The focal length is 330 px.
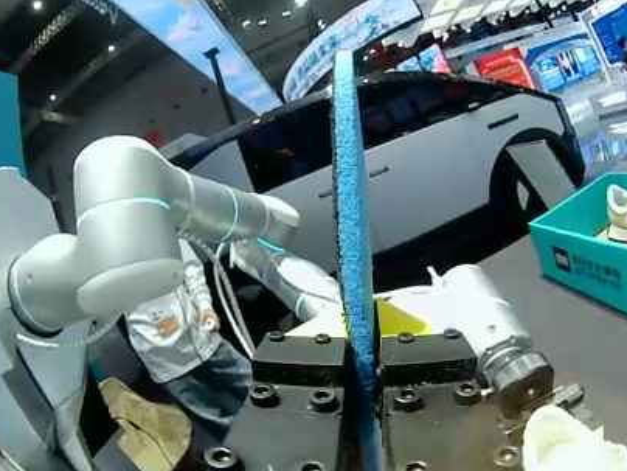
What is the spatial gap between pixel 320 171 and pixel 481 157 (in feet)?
4.448

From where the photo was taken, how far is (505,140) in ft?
7.745

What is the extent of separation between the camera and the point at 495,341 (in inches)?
14.00

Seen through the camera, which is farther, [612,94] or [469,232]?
[612,94]

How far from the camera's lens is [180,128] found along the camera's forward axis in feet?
19.936

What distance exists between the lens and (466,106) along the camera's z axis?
235.9 cm

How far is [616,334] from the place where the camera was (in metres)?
0.338

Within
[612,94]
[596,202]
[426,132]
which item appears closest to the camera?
[596,202]

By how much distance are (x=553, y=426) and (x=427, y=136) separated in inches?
99.28

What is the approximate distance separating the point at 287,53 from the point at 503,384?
725.0 cm

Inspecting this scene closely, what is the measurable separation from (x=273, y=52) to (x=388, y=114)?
16.326 ft

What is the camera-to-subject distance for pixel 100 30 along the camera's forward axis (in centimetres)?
429.9

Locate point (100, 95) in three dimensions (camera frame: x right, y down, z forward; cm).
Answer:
(-498.4, -282.2, 581.5)

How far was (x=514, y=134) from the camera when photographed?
2.337 meters

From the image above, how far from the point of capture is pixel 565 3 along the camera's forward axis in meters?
4.848

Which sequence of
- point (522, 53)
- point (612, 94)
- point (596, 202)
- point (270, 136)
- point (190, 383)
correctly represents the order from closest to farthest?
point (596, 202), point (190, 383), point (270, 136), point (612, 94), point (522, 53)

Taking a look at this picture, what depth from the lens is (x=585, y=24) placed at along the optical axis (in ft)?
13.656

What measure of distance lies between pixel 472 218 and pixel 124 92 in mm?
7165

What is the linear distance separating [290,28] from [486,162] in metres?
5.548

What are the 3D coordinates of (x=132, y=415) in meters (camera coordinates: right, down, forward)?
(-1.051, 1.051, 1.459)

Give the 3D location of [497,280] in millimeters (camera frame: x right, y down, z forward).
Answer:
(466, 132, 752)

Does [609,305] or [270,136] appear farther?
[270,136]
